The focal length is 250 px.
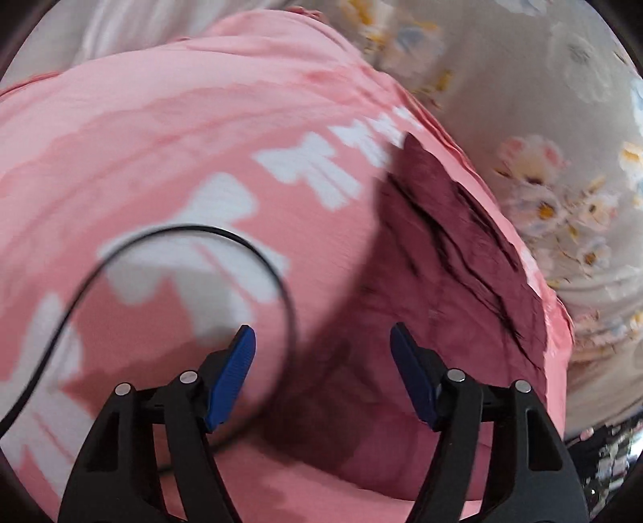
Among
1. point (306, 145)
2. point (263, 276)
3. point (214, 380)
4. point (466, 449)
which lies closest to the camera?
point (466, 449)

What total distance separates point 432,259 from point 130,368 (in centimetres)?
25.6

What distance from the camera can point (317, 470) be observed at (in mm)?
102

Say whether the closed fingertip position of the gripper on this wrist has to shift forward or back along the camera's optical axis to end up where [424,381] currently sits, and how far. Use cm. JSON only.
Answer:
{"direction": "back", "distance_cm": 5.7}

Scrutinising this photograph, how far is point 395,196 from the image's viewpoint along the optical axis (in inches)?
10.31

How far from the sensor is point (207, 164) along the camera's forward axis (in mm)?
164

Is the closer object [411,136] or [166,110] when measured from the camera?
[166,110]

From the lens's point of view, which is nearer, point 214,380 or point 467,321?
point 214,380

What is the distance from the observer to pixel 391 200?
25.5 centimetres

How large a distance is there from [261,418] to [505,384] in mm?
264

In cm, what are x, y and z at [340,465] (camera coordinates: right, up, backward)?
(1.0, -11.1, -10.0)

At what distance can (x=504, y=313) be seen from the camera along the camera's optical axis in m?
0.28

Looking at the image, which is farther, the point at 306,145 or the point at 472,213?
the point at 472,213

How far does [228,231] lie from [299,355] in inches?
3.46

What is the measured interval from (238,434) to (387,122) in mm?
542

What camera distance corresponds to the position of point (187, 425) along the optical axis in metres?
0.05

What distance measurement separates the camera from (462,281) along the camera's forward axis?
0.24m

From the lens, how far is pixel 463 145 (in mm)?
543

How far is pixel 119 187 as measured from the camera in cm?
11.6

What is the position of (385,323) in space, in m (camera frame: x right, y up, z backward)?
(0.041, -0.040, -0.151)

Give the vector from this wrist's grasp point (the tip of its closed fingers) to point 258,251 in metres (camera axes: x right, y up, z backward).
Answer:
(-0.040, 0.041, -0.024)

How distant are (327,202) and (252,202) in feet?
0.23

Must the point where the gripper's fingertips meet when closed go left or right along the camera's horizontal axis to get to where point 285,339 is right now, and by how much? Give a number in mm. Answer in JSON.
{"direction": "left", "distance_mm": 20}

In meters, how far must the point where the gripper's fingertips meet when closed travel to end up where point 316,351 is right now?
0.02

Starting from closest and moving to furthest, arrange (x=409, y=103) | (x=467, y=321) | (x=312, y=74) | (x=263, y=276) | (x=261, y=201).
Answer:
(x=263, y=276), (x=261, y=201), (x=467, y=321), (x=312, y=74), (x=409, y=103)

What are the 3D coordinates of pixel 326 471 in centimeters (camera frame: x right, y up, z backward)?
(0.3, -11.7, -10.1)

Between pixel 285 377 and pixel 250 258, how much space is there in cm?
7.4
